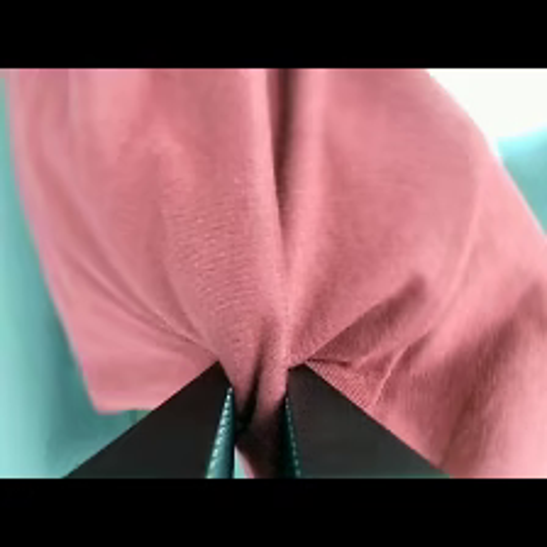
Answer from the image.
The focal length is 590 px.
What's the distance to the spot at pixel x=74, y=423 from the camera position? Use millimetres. Somewhere near 411 mm.
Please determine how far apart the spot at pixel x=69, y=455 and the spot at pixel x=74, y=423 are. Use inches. Just about 0.9 in.
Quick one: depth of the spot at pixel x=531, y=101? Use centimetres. 40.2 cm, roughly.
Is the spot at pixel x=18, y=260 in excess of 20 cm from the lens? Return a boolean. true
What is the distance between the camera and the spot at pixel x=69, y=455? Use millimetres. 409 mm from the camera.
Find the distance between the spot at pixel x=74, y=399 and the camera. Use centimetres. Roughly 41.2 cm.
